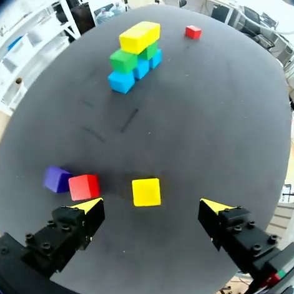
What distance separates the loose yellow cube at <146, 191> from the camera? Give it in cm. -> 14.0
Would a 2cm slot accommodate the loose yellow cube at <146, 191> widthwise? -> No
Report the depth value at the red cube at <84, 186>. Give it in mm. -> 142
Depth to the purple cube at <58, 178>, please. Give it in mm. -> 143
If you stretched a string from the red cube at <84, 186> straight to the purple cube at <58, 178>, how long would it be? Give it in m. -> 0.043
